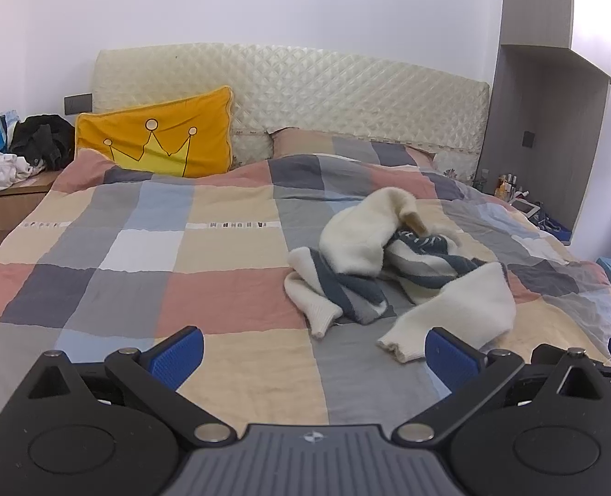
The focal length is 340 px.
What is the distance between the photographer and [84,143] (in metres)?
1.07

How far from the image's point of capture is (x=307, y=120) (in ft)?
4.38

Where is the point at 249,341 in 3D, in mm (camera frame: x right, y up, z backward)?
(-82, -135, -481)

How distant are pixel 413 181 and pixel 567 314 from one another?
0.70 metres

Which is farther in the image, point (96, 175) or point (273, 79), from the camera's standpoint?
point (273, 79)

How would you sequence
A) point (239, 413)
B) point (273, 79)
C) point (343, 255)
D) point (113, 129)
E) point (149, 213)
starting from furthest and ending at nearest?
point (273, 79), point (113, 129), point (149, 213), point (343, 255), point (239, 413)

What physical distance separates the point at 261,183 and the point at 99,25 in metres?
1.11

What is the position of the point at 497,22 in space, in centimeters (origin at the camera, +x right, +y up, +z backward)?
(96.0, 114.8, -125.2)

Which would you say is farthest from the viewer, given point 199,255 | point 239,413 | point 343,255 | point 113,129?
point 113,129

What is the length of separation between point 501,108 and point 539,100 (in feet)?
0.98

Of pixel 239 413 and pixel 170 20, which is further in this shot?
pixel 170 20

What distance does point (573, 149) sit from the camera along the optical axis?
1261 millimetres

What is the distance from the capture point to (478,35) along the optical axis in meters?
1.30

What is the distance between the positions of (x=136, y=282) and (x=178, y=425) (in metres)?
0.59

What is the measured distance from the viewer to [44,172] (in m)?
1.09

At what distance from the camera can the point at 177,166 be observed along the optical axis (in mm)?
1131

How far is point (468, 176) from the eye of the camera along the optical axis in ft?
5.03

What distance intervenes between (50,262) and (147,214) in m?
0.31

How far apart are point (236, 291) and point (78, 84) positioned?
1376 millimetres

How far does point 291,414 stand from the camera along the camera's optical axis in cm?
37.5

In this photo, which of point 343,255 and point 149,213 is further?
point 149,213

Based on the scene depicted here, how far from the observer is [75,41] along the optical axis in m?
1.09

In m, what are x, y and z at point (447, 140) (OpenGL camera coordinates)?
(0.649, 0.499, -1.433)
